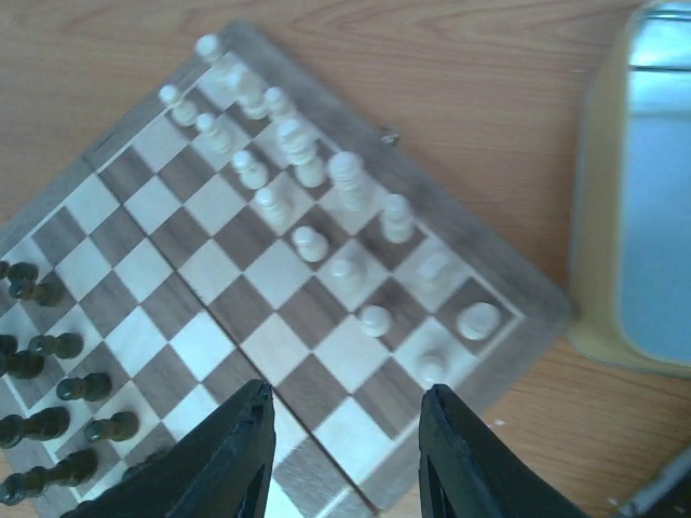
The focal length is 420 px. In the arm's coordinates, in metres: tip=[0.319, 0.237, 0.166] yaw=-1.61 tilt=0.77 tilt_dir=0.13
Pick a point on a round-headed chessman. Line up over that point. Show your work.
Round-headed chessman: at (253, 172)
Spot straight below the gripper: (393, 385)
Error right in the picture ≈ -0.075 m
Error up in the picture ≈ 0.118 m
Picture right, in the arm's axes = (cos(yaw), sin(yaw)) = (cos(-1.61), sin(-1.61)) = (-0.039, -0.999)
Picture up, in the arm's axes = (-sin(yaw), cos(yaw)) = (0.999, -0.039)
Move = error right · picture right + error up · picture up = -0.075 · (-0.039, -0.999) + 0.118 · (0.999, -0.039) = (0.121, 0.070) m
Goal = tip + move = (0.319, 0.237) + (0.121, 0.070) = (0.440, 0.307) m
Length of the move = √(0.121² + 0.070²) = 0.140 m
Lined up before the move (within 0.02 m)? 0.140 ≥ 0.02, so no
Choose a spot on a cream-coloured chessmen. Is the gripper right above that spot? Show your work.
Cream-coloured chessmen: at (310, 243)
Spot straight below the gripper: (393, 385)
Error right in the picture ≈ -0.038 m
Error up in the picture ≈ 0.071 m
Picture right, in the arm's axes = (cos(yaw), sin(yaw)) = (cos(-1.61), sin(-1.61)) = (-0.039, -0.999)
Picture up, in the arm's axes = (-sin(yaw), cos(yaw)) = (0.999, -0.039)
Move = error right · picture right + error up · picture up = -0.038 · (-0.039, -0.999) + 0.071 · (0.999, -0.039) = (0.072, 0.035) m
Goal = tip + move = (0.319, 0.237) + (0.072, 0.035) = (0.391, 0.272) m
Length of the move = √(0.072² + 0.035²) = 0.080 m
Lined up (within 0.02 m)? 0.080 ≥ 0.02, so no
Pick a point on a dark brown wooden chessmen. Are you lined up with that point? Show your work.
Dark brown wooden chessmen: at (49, 423)
Spot straight below the gripper: (393, 385)
Error right in the picture ≈ -0.187 m
Error up in the picture ≈ -0.020 m
Picture right, in the arm's axes = (cos(yaw), sin(yaw)) = (cos(-1.61), sin(-1.61)) = (-0.039, -0.999)
Picture up, in the arm's axes = (-sin(yaw), cos(yaw)) = (0.999, -0.039)
Move = error right · picture right + error up · picture up = -0.187 · (-0.039, -0.999) + (-0.020) · (0.999, -0.039) = (-0.013, 0.188) m
Goal = tip + move = (0.319, 0.237) + (-0.013, 0.188) = (0.306, 0.425) m
Length of the move = √((-0.013)² + 0.188²) = 0.188 m
Lined up (within 0.02 m)? 0.188 ≥ 0.02, so no
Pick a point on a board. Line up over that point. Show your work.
Board: at (192, 301)
Spot straight below the gripper: (393, 385)
Error right in the picture ≈ -0.114 m
Error up in the picture ≈ 0.047 m
Picture right, in the arm's axes = (cos(yaw), sin(yaw)) = (cos(-1.61), sin(-1.61)) = (-0.039, -0.999)
Picture up, in the arm's axes = (-sin(yaw), cos(yaw)) = (0.999, -0.039)
Move = error right · picture right + error up · picture up = -0.114 · (-0.039, -0.999) + 0.047 · (0.999, -0.039) = (0.051, 0.112) m
Goal = tip + move = (0.319, 0.237) + (0.051, 0.112) = (0.370, 0.349) m
Length of the move = √(0.051² + 0.112²) = 0.123 m
Lined up before the move (within 0.02 m)? 0.123 ≥ 0.02, so no
